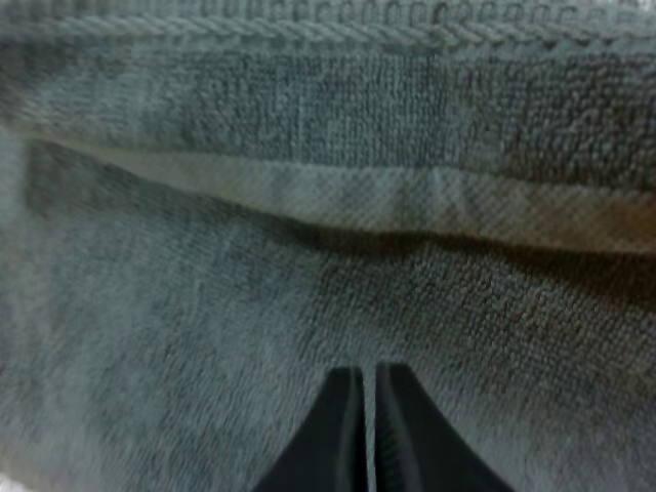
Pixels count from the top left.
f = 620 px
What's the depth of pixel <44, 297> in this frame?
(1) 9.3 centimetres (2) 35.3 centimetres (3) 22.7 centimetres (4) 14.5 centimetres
3
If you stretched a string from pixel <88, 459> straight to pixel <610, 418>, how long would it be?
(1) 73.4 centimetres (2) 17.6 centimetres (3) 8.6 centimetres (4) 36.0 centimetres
2
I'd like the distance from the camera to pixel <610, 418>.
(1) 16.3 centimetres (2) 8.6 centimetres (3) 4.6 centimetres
1
